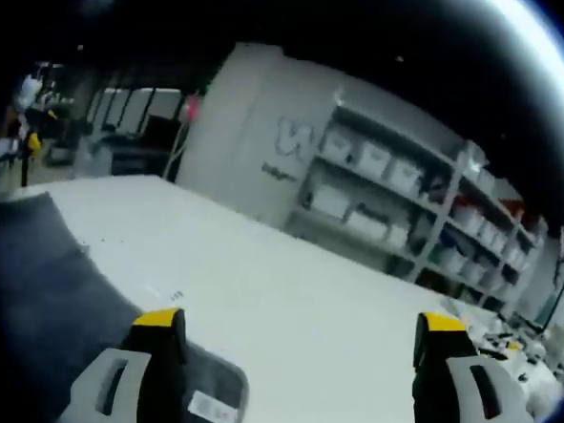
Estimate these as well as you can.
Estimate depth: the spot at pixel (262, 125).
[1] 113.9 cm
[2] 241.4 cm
2
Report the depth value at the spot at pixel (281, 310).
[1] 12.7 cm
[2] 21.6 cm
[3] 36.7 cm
3
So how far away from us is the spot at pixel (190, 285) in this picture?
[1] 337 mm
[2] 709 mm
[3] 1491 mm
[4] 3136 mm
1
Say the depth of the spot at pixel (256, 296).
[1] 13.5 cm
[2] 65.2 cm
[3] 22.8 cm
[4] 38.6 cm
4
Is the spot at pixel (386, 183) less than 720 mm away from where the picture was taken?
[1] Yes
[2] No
2
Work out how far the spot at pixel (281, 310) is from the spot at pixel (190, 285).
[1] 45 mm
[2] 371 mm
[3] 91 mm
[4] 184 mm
4
